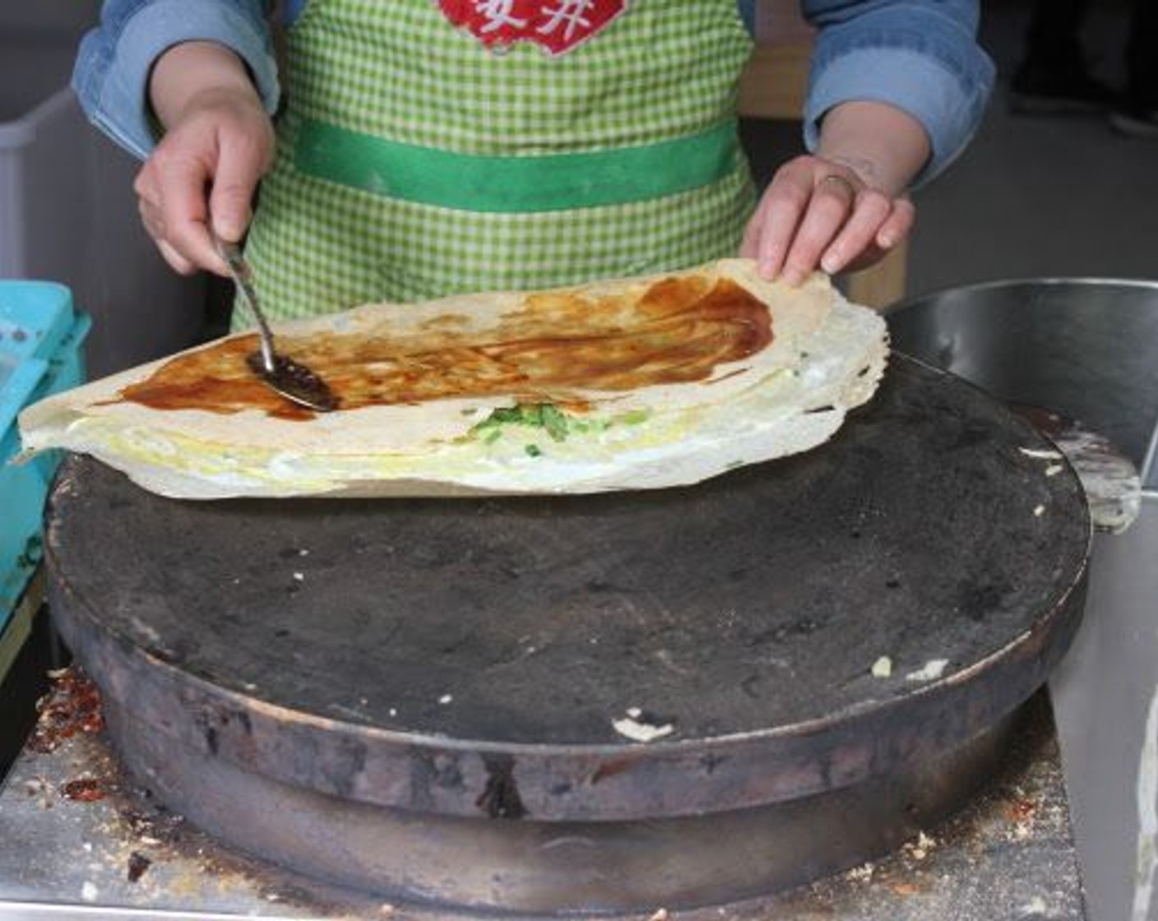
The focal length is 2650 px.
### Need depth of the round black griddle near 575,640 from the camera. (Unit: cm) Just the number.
110.5

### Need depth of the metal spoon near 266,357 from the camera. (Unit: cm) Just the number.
130.3

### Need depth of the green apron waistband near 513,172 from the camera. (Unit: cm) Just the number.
149.5

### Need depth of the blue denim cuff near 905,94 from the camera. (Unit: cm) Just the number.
147.4

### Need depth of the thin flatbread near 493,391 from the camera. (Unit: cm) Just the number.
128.7

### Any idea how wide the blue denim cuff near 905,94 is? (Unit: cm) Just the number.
9.7

